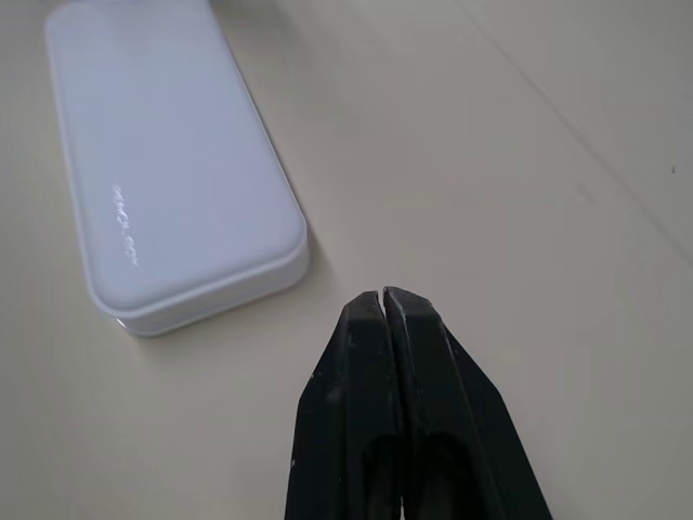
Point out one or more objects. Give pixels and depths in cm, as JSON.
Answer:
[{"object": "case", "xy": [164, 207], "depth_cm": 17.7}]

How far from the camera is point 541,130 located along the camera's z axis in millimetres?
239

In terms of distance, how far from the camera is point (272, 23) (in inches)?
10.22

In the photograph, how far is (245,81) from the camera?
0.765 ft

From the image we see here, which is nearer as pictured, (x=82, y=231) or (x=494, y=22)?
(x=82, y=231)

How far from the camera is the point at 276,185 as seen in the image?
0.190 metres

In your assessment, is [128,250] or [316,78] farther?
[316,78]

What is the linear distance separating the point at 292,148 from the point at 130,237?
0.291ft

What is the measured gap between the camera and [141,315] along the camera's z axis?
0.161m

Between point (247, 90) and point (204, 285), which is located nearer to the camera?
point (204, 285)

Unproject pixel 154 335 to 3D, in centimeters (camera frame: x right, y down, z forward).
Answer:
(-7.4, 3.0, 16.9)

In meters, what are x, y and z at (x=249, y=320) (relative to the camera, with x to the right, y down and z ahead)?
(-0.037, 0.025, 0.175)

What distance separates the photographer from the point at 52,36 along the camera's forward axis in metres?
0.226

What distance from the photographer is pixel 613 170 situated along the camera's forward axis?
230 mm

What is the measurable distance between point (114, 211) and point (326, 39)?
163mm

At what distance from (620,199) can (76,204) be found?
0.858ft

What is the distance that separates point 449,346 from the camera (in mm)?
70

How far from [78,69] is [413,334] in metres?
0.229
